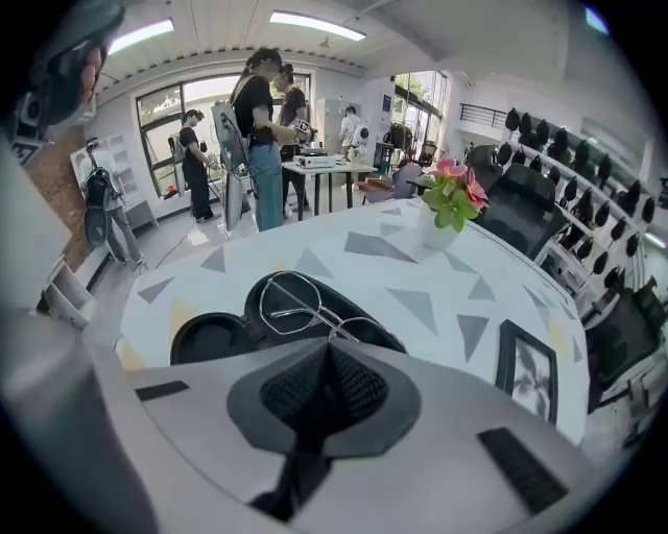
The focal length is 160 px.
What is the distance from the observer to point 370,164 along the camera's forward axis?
3858 mm

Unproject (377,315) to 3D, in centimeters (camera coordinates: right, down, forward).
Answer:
(4.9, 5.8, 16.6)

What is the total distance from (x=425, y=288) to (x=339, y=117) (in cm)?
387.5

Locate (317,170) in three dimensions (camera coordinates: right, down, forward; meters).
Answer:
(-0.110, -0.698, 1.080)

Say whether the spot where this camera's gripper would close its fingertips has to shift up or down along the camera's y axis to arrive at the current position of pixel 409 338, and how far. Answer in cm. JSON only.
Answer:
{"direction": "down", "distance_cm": 2.4}

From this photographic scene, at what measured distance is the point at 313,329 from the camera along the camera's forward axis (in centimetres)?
13.9

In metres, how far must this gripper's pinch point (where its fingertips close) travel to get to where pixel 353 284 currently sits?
0.10

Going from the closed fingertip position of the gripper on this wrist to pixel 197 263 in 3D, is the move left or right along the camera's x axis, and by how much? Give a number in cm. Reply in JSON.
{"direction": "left", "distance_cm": 21.9}

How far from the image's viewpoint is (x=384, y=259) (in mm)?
237

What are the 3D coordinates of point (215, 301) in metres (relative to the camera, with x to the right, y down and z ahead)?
(-0.146, 0.048, 0.167)

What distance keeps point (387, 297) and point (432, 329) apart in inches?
2.48

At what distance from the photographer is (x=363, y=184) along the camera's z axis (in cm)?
340.5

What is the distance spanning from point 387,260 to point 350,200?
1.42 m

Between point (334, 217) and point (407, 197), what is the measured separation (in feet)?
4.87

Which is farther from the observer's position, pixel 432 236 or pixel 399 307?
pixel 432 236

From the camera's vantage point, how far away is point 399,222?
337 mm

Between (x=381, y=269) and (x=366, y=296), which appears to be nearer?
(x=366, y=296)

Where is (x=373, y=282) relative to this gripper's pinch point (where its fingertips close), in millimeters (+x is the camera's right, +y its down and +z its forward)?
(60, -29, 95)

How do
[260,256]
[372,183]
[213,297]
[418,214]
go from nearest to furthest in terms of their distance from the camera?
1. [213,297]
2. [260,256]
3. [418,214]
4. [372,183]

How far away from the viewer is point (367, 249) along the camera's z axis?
0.25 m

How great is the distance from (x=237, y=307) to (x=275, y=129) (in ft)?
3.62

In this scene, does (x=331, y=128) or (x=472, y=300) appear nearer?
(x=472, y=300)

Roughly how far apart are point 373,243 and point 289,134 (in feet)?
3.37

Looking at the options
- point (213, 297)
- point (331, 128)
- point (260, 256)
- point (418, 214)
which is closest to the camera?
point (213, 297)

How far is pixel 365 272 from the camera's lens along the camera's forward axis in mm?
214

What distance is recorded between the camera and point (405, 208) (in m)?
0.42

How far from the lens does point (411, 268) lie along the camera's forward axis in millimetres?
222
